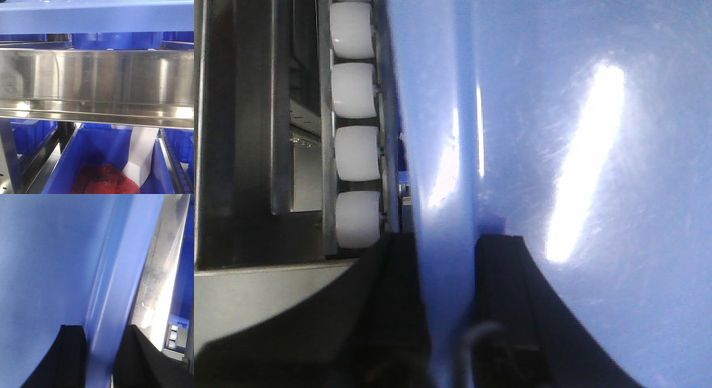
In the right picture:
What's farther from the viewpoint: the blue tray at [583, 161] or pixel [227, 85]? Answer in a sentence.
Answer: Comparing pixel [227, 85] and the blue tray at [583, 161], the more distant object is pixel [227, 85].
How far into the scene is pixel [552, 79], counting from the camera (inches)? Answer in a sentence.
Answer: The camera is separated from pixel [552, 79] by 5.2 inches.
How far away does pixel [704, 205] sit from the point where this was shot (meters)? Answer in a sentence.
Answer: The camera sees pixel [704, 205] at a depth of 0.142 meters.
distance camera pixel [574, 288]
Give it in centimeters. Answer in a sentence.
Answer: Pixel [574, 288] lies at roughly 14.4 centimeters from the camera.
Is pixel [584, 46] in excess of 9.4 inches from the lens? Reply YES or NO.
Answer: NO
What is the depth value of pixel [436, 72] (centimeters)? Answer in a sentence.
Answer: Pixel [436, 72] appears at a camera distance of 8.6 centimeters.
